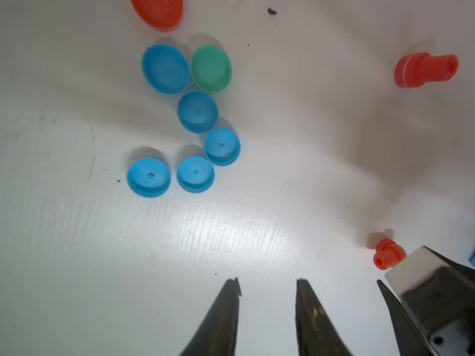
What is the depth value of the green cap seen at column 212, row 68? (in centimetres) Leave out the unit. 12.9
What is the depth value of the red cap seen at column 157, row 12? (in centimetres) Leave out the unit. 11.3
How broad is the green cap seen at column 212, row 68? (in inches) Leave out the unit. 1.0
